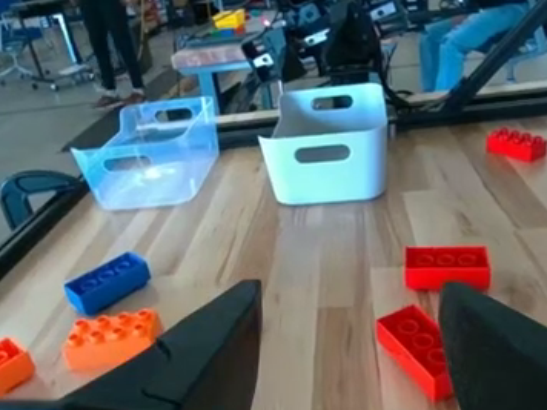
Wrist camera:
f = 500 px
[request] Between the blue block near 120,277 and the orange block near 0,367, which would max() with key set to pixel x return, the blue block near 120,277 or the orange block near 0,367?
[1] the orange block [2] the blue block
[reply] [2] the blue block
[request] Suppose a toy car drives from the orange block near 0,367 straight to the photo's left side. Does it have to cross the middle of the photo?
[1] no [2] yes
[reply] [1] no
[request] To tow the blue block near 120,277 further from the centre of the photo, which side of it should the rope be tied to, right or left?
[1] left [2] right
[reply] [1] left
